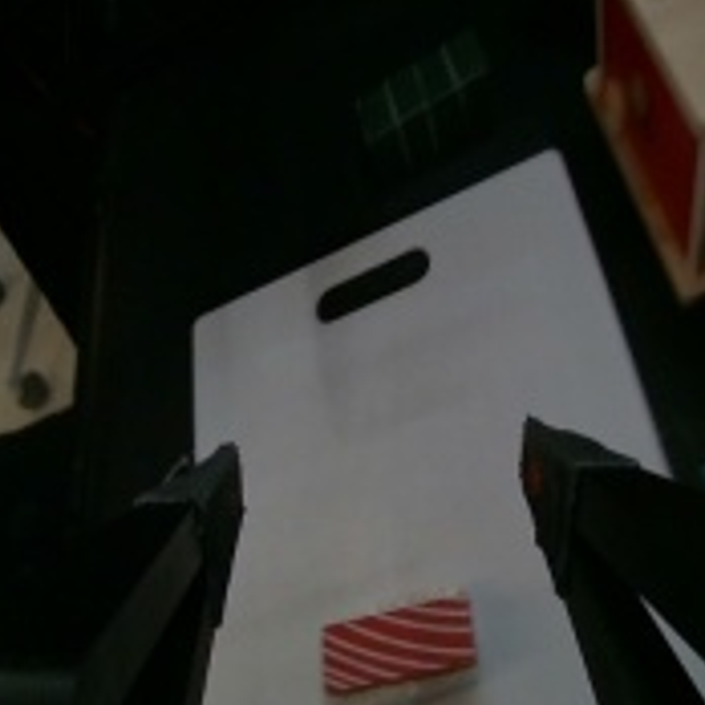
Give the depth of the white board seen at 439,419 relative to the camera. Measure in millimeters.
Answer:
roughly 378 mm
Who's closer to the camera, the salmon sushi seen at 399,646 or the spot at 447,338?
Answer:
the salmon sushi seen at 399,646
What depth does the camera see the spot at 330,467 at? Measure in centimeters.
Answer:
roughly 39.0 cm
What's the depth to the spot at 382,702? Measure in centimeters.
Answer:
roughly 32.2 cm
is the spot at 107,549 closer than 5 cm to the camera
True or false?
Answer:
false
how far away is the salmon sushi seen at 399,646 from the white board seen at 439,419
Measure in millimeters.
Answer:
roughly 109 mm
